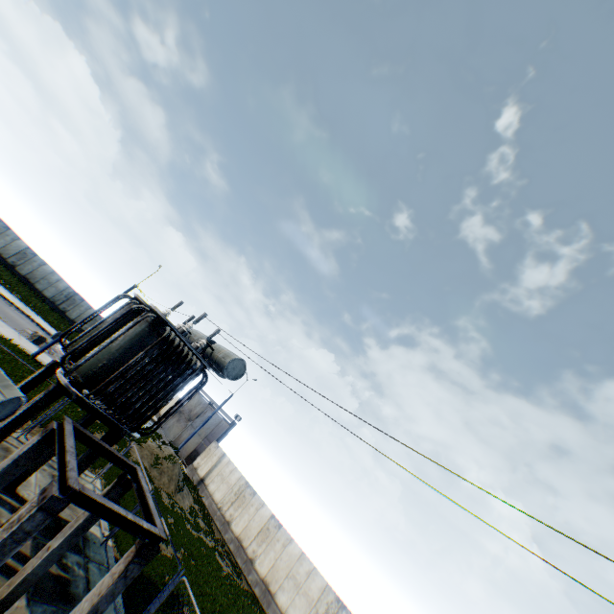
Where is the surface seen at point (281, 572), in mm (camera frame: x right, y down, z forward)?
(-1639, 17106, 19797)

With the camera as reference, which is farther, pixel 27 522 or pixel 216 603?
pixel 216 603

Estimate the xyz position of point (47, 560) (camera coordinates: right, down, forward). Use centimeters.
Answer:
(-563, 550, 666)

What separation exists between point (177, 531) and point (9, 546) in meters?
16.1

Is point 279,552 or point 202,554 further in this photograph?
point 279,552

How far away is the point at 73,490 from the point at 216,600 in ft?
48.5

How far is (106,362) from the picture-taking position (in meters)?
8.16

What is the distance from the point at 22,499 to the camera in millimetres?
9750

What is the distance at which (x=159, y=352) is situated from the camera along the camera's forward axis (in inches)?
351

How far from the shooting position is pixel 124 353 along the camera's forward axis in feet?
27.4

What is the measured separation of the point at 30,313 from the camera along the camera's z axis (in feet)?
93.9

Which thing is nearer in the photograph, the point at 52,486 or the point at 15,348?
the point at 52,486

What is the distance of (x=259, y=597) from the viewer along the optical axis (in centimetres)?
1923

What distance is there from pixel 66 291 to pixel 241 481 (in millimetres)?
33828

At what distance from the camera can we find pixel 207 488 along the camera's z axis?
27156 millimetres

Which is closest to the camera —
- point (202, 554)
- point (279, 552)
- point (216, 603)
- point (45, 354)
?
point (216, 603)

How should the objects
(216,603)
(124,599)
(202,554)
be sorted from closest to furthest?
(124,599), (216,603), (202,554)

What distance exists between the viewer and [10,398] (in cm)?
501

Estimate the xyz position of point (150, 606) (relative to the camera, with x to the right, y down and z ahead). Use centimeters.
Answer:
(-447, 854, 874)

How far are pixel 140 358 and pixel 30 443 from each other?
2.88 m

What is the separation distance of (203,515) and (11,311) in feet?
74.6

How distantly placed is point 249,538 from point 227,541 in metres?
1.88

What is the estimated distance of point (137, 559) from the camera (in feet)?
18.7
